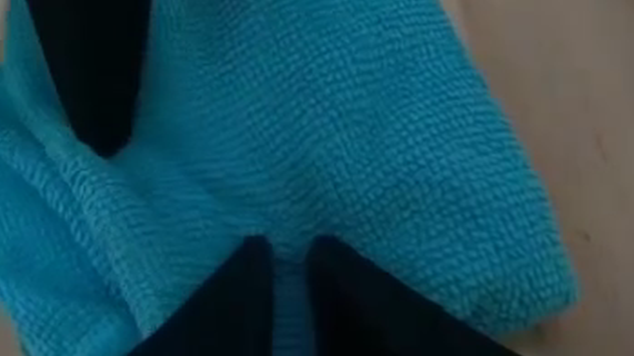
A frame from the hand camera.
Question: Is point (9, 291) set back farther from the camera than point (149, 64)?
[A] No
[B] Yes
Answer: A

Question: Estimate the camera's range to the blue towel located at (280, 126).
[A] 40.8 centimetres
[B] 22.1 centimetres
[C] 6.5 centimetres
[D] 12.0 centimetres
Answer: D

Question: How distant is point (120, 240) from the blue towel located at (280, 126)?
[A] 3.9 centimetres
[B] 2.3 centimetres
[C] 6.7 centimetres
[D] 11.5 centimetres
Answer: A

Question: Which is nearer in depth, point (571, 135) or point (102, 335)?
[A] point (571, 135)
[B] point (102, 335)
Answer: B

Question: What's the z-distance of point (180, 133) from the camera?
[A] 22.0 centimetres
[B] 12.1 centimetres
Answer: B

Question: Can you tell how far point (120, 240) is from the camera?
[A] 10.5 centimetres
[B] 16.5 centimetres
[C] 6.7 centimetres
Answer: A

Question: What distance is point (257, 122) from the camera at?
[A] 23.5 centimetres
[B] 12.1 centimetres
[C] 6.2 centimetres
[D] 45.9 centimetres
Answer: B

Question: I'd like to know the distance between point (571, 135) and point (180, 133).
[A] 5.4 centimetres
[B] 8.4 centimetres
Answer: B

